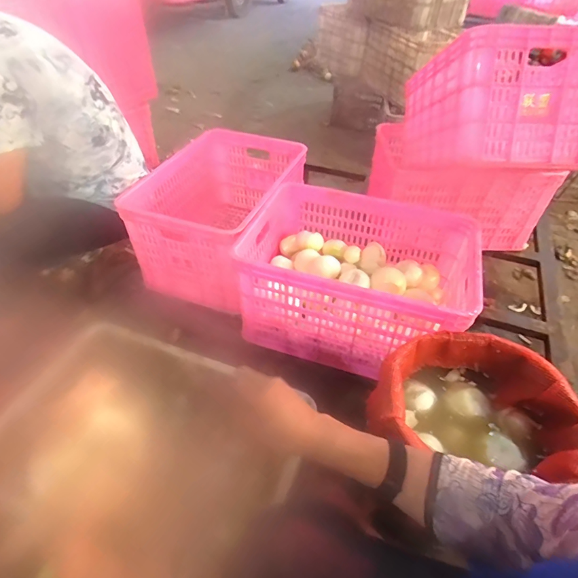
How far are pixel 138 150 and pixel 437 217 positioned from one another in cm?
79.1

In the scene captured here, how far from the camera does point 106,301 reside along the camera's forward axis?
1.368 metres

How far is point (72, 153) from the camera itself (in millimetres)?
903

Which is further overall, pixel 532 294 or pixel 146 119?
pixel 146 119

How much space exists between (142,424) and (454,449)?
1.895 feet

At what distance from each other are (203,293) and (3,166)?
0.520m

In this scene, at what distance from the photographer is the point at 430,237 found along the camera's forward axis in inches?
39.19

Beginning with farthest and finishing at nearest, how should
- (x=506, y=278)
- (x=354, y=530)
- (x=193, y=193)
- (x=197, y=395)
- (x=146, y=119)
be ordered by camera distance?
1. (x=146, y=119)
2. (x=506, y=278)
3. (x=193, y=193)
4. (x=197, y=395)
5. (x=354, y=530)

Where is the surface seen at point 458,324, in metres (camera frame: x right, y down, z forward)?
(0.326, 0.068, 0.743)

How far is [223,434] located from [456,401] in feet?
1.474

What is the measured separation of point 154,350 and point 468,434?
2.001 ft

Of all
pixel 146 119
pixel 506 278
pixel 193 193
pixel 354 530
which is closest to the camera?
pixel 354 530

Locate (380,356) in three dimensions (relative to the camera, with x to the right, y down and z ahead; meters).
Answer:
(0.211, 0.156, 0.891)

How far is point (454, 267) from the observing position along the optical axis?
1.024 meters

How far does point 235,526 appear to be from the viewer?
71.0 cm

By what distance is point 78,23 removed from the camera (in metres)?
1.430

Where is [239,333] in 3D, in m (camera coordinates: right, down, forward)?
(-0.132, 0.119, 1.027)

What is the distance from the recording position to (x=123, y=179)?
989 mm

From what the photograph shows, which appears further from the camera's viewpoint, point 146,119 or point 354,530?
point 146,119

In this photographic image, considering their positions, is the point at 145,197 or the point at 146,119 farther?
the point at 146,119

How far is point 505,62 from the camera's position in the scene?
30.48 inches

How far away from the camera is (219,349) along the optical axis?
1037 mm

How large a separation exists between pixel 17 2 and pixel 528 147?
1.668 metres
